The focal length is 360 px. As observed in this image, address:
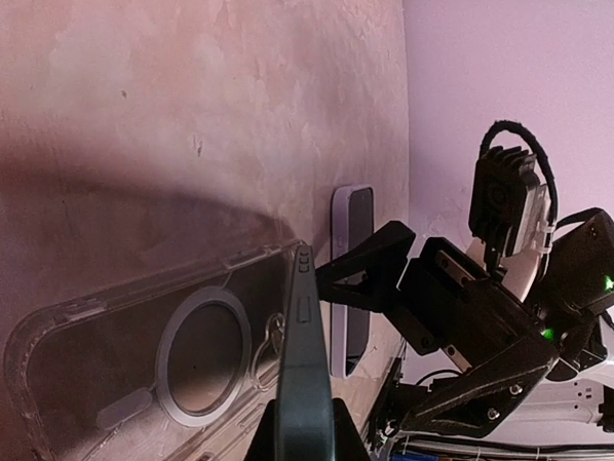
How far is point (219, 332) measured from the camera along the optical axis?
0.136 metres

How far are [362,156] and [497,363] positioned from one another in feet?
0.717

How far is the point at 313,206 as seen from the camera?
21.8 centimetres

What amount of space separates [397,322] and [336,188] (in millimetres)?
105

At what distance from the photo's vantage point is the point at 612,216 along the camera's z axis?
53.0cm

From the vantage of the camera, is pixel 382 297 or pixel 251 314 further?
pixel 382 297

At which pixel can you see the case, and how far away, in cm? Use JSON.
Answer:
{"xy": [145, 372], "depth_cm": 10.0}

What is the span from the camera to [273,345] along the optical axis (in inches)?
7.08

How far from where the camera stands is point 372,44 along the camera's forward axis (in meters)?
0.353

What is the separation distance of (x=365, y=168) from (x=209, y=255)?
231 millimetres

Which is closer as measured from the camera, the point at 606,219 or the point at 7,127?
the point at 7,127

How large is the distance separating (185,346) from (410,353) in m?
0.713

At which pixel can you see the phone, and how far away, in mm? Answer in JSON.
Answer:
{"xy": [305, 367], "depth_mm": 79}

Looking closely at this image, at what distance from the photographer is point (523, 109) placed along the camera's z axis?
1.921ft

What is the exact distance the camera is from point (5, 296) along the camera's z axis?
0.195 feet

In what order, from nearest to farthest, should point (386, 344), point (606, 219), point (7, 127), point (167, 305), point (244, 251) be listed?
point (7, 127), point (167, 305), point (244, 251), point (606, 219), point (386, 344)

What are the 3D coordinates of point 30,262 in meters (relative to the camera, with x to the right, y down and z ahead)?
(-0.063, 0.007, 0.066)

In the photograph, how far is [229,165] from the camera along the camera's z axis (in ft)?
0.454

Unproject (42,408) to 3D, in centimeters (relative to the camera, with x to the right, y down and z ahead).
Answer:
(-6.5, 4.4, 6.5)
